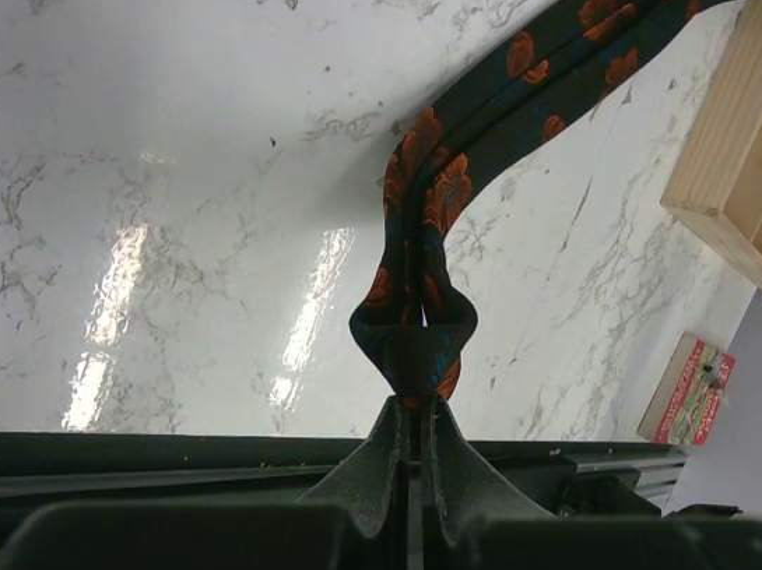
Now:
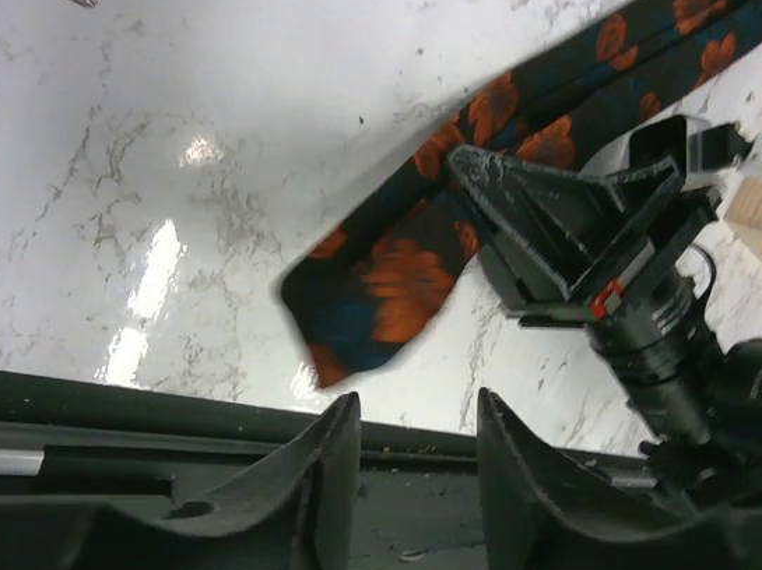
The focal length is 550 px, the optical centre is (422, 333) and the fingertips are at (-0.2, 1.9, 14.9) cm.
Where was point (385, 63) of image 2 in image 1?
[292, 84]
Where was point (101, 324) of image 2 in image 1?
[17, 372]
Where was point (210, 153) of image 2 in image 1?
[115, 189]
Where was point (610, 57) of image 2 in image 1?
[521, 73]
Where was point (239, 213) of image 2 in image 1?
[154, 246]
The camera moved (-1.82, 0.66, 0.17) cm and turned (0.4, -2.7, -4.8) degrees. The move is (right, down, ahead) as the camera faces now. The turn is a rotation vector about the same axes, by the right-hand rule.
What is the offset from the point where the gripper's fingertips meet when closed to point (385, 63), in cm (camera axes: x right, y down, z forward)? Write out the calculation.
In image 1: (292, 84)
Lens distortion: small
Without the rotation = (292, 84) rotated by (-0.4, 2.7, 4.8) degrees = (340, 82)
Shift in x = 340 − 385 = -45 px
Pixels from centre = 340 − 422 = -82 px
Depth = (focal length × move right − pixels from centre × move ahead) / shift = (550 × (-1.82) − (-82) × 0.17) / (-45) = (-1001 − (-13.94)) / (-45) = -987.06 / (-45) = 21.9 cm
Right of the camera ≈ -1.5 cm
Down from the camera ≈ -10.9 cm
From the fingertips = (right, down, depth) − fingertips = (-1.5, -10.9, 21.9) − (-0.2, 1.9, 14.9) = (-1.3, -12.8, 7.0) cm
Would the fingertips close on that exact spot? no
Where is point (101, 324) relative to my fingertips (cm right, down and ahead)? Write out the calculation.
In image 1: (17, 372)
Lens distortion: small
Without the rotation = (17, 372) rotated by (-0.4, 2.7, 4.8) degrees = (54, 343)
Shift in x = 54 − 101 = -47 px
Pixels from centre = 54 − 422 = -368 px
Depth = (focal length × move right − pixels from centre × move ahead) / shift = (550 × (-1.82) − (-368) × 0.17) / (-47) = (-1001 − (-62.56)) / (-47) = -938.44 / (-47) = 20.0 cm
Right of the camera ≈ -11.9 cm
Down from the camera ≈ -0.3 cm
From the fingertips = (right, down, depth) − fingertips = (-11.9, -0.3, 20.0) − (-0.2, 1.9, 14.9) = (-11.7, -2.2, 5.1) cm
Would the fingertips close on that exact spot? no
